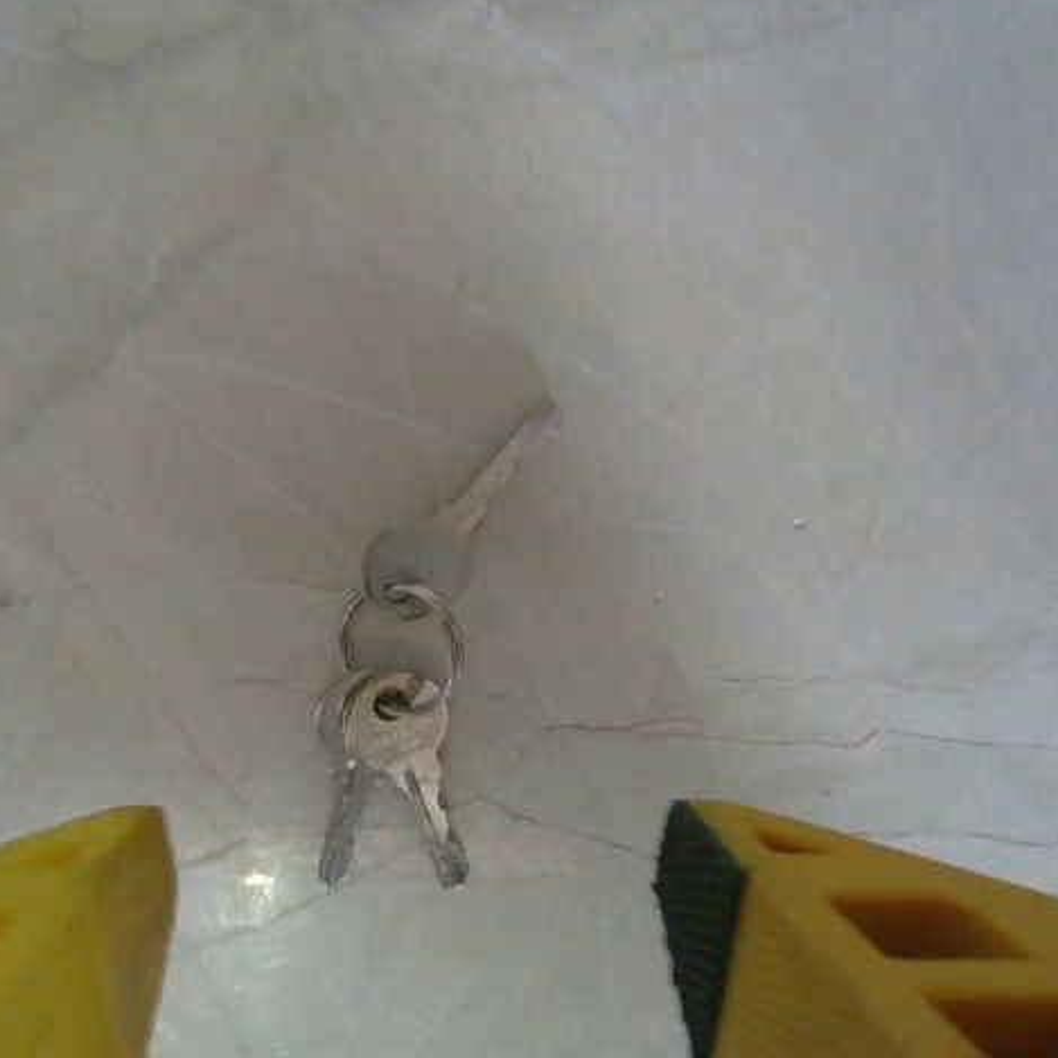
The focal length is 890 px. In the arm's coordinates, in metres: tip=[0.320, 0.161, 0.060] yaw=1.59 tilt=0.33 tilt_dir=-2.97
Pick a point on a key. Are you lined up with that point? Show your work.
Key: at (411, 567)
Where the gripper would land: (431, 703)
Gap right in the picture ≈ -0.003 m
Gap up in the picture ≈ 0.022 m
Picture right, in the arm's axes = (cos(yaw), sin(yaw)) = (cos(1.59), sin(1.59)) = (-0.019, 1.000)
Picture up, in the arm's axes = (-sin(yaw), cos(yaw)) = (-1.000, -0.019)
Move = gap right × picture right + gap up × picture up = -0.003 × (-0.019, 1.000) + 0.022 × (-1.000, -0.019) = (-0.022, -0.003) m
New position = tip + move = (0.320, 0.161) + (-0.022, -0.003) = (0.298, 0.158) m
Distance to move = √((-0.022)² + (-0.003)²) = 0.022 m
Lined up (within 0.02 m)? 0.022 ≥ 0.02, so no
